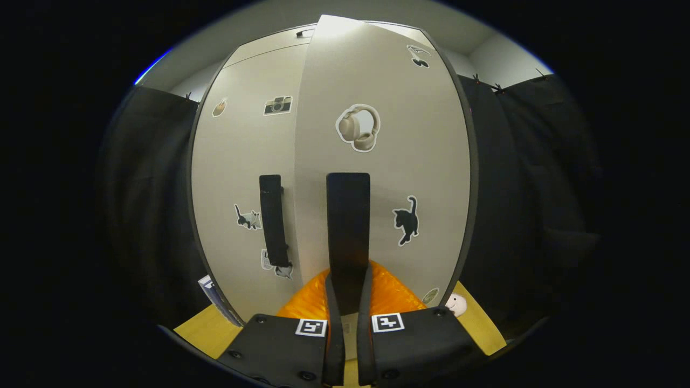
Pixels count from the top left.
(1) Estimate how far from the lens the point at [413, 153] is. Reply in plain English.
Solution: The camera is 0.155 meters from the point at [413, 153].
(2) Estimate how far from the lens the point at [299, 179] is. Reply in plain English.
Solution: The camera is 0.144 meters from the point at [299, 179].
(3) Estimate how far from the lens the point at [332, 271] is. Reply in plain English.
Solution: The camera is 0.122 meters from the point at [332, 271].
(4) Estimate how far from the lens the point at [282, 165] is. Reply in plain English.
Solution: The camera is 0.152 meters from the point at [282, 165].
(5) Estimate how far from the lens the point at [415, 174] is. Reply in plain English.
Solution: The camera is 0.157 meters from the point at [415, 174].
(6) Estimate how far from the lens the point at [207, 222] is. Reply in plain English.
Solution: The camera is 0.155 meters from the point at [207, 222].
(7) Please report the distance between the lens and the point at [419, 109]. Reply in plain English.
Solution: 0.148 meters.
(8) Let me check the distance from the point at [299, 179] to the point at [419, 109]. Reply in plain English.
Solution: Straight line: 0.148 meters.
